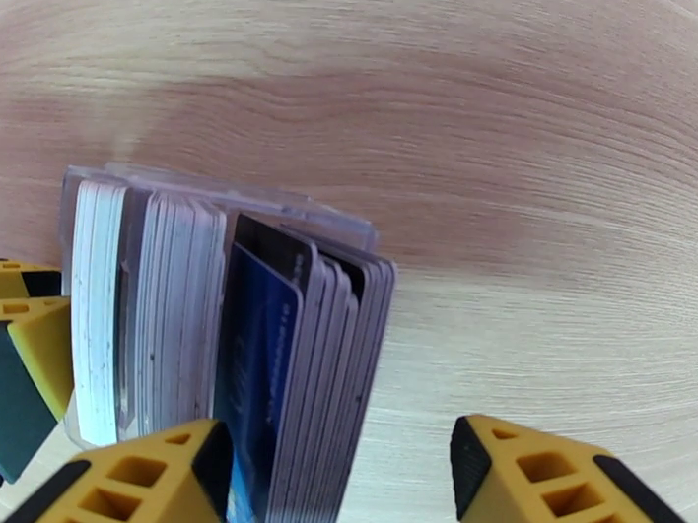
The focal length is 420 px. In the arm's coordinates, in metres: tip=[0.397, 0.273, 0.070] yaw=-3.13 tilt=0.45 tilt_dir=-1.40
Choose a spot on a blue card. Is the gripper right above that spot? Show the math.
Blue card: pixel (259, 358)
Spot straight below the gripper: (346, 439)
Gap right in the image ≈ -0.018 m
Gap up in the image ≈ 0.023 m
Image right, in the arm's axes = (cos(yaw), sin(yaw)) = (cos(-3.13), sin(-3.13)) = (-1.000, -0.012)
Image up, in the arm's axes = (-sin(yaw), cos(yaw)) = (0.012, -1.000)
Move = gap right * image right + gap up * image up = -0.018 * (-1.000, -0.012) + 0.023 * (0.012, -1.000) = (0.018, -0.023) m
New position = tip + move = (0.397, 0.273) + (0.018, -0.023) = (0.415, 0.250) m
Length of the move = sqrt(0.018^2 + (-0.023)^2) = 0.029 m
Lined up (within 0.02 m)? 0.029 >= 0.02, so no
